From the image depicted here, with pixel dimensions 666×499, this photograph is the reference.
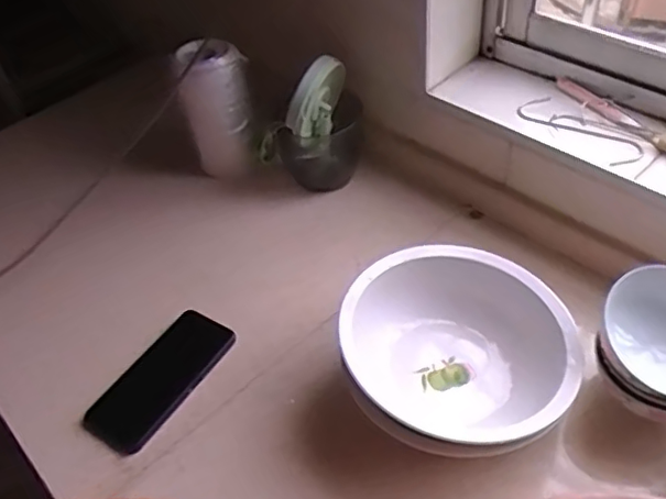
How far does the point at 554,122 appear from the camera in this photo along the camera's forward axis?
29.66 inches

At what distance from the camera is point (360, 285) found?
2.106 feet

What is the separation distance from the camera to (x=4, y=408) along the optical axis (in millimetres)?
687

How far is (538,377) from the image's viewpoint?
69.1 cm

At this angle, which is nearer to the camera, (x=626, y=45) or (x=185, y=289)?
(x=626, y=45)

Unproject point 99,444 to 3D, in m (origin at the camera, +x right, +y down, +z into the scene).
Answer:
(-0.242, 0.202, 0.654)

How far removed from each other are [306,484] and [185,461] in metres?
0.127

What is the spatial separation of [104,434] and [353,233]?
0.412 meters

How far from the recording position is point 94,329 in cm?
78.1

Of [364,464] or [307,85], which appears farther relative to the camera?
[307,85]

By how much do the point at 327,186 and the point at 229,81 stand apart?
0.205m

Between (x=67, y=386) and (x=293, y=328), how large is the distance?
0.259 meters

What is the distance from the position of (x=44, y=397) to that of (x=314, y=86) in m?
0.484

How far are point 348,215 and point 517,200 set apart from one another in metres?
0.234

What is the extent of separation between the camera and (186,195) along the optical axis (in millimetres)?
930

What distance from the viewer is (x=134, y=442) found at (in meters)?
0.649

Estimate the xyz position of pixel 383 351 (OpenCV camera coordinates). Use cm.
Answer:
(5.0, 10.1, 62.7)

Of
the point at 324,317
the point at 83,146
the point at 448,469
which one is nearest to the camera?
the point at 448,469

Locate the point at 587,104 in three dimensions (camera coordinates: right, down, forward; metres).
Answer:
(0.307, -0.175, 0.758)

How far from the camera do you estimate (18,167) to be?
942 millimetres

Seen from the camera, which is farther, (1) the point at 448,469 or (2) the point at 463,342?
(2) the point at 463,342

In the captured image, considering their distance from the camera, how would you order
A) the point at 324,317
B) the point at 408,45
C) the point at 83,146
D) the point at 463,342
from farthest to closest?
the point at 83,146
the point at 408,45
the point at 324,317
the point at 463,342

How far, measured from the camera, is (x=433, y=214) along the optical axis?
868 millimetres
